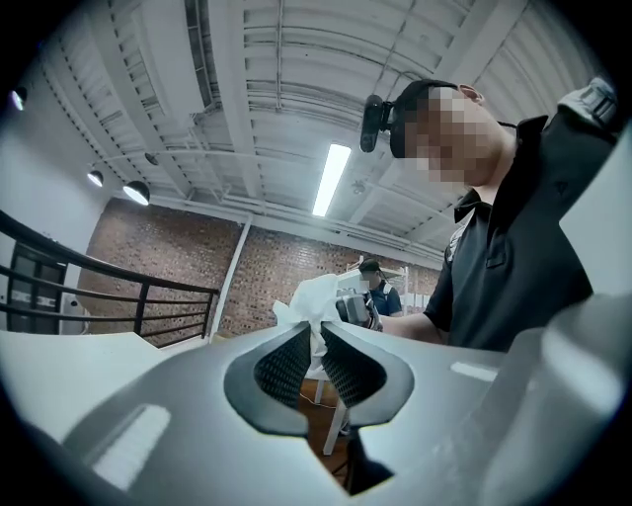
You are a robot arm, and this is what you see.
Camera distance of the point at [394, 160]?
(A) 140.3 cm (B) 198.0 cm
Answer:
(A) 140.3 cm
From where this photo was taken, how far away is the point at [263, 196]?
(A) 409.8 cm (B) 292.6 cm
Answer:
(B) 292.6 cm
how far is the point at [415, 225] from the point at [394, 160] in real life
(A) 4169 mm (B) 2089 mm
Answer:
(B) 2089 mm
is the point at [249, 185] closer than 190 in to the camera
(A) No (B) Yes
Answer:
(B) Yes
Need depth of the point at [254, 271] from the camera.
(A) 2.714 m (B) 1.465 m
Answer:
(A) 2.714 m
